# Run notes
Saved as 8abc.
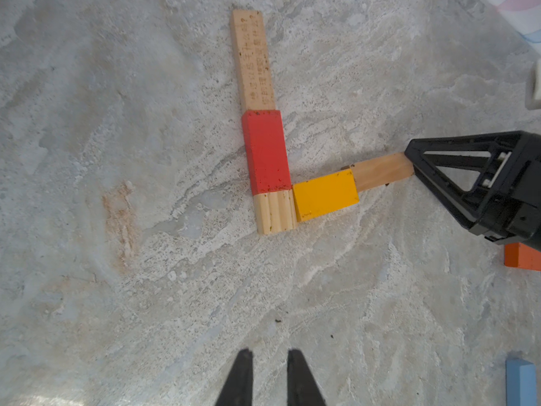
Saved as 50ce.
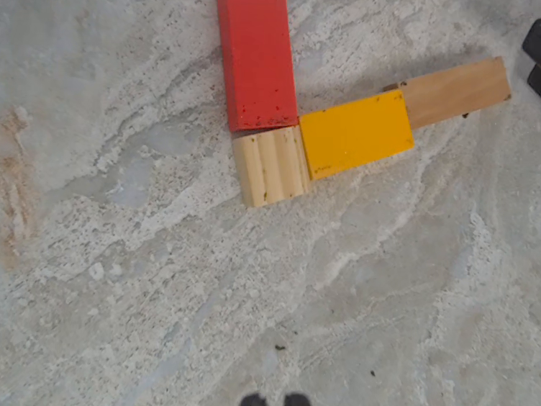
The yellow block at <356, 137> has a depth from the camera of 23cm.
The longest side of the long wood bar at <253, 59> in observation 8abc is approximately 8cm.
